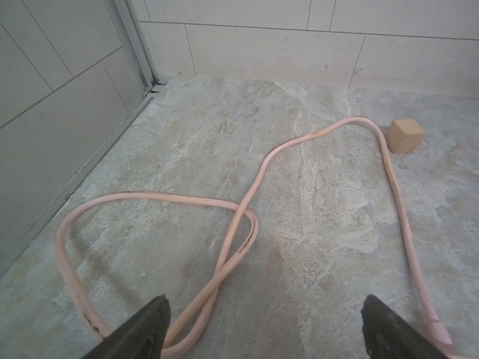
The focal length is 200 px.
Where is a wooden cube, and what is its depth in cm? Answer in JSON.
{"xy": [405, 139], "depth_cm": 24.6}
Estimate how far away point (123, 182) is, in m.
0.219
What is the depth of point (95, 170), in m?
0.232
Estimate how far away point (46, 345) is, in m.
0.132
